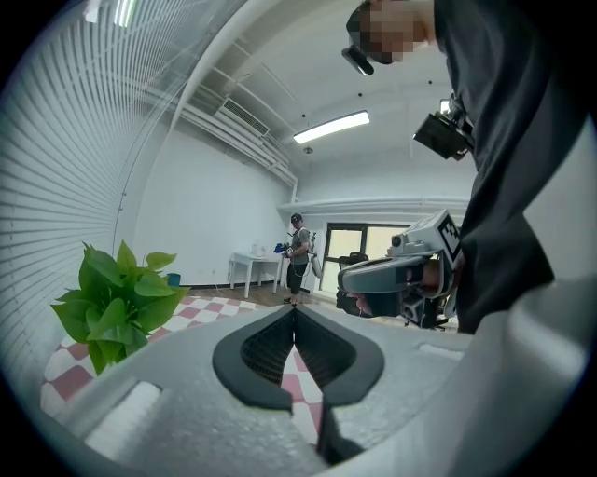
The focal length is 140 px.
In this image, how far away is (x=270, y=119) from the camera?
2.175 meters

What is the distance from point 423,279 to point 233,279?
2943 mm

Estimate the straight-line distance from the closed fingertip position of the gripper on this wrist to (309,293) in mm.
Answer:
3609

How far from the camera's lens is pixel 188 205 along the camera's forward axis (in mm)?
1917

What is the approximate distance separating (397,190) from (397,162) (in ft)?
2.136

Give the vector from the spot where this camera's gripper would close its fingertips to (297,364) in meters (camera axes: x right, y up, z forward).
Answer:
(-0.004, -0.279, 0.183)

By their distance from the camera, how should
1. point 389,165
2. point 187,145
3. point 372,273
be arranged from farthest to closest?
point 389,165, point 187,145, point 372,273

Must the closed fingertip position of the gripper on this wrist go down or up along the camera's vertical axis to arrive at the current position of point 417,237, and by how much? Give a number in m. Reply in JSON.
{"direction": "up", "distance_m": 0.054}

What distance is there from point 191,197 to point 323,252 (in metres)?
2.974

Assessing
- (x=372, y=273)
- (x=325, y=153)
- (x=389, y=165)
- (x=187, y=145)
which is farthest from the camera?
(x=325, y=153)

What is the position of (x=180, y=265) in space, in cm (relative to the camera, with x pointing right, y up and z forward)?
(-184.2, -45.2, 186.0)

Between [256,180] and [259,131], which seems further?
[256,180]

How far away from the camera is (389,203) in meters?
2.175

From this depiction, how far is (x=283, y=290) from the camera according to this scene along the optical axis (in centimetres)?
311.4

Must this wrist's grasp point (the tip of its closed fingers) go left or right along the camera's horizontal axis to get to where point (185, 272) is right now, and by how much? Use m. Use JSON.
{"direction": "left", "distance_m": 1.814}

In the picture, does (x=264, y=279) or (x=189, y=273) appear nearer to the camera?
(x=189, y=273)

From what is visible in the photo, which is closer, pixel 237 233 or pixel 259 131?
pixel 259 131

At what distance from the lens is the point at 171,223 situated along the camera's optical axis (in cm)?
170.7

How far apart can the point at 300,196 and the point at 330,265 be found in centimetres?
194.6

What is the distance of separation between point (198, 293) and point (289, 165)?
11.228 feet

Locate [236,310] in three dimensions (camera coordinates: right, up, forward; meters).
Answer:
(-0.249, -0.308, 0.528)

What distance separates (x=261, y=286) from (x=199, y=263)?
4.843 feet

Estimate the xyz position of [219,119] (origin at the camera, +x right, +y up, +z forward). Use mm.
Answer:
(-1203, 1878, 1672)

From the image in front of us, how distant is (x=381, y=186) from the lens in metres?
2.590

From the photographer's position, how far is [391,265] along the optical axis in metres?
0.132

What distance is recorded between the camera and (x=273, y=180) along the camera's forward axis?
3.423 metres

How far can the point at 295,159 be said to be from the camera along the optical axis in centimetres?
316.2
